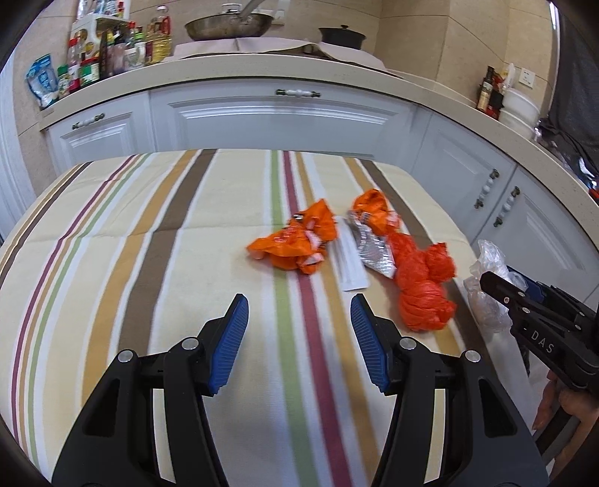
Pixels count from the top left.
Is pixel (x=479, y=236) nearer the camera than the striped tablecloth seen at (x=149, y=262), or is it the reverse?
striped tablecloth seen at (x=149, y=262)
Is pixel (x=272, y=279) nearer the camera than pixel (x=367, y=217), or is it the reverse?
pixel (x=272, y=279)
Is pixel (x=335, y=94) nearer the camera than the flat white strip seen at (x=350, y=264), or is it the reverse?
flat white strip seen at (x=350, y=264)
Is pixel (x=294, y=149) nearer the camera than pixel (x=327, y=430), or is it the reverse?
pixel (x=327, y=430)
